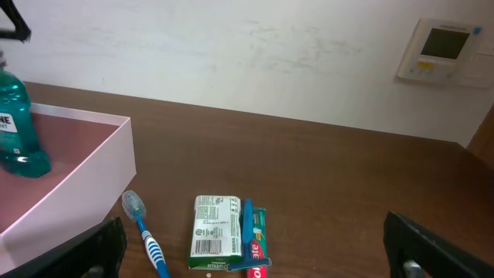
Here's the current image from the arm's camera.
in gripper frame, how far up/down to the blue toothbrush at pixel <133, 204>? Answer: The gripper should go 0.119m down.
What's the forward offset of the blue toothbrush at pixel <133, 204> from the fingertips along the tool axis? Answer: The blue toothbrush at pixel <133, 204>: 0.160m.
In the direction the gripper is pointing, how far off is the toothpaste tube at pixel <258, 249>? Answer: 0.113m along the approach axis.
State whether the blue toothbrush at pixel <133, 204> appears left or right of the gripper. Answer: Left, no doubt.
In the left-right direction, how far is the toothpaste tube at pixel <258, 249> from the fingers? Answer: Best guess: 0.013m right.
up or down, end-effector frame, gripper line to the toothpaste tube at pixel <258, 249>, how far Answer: 0.138m down.
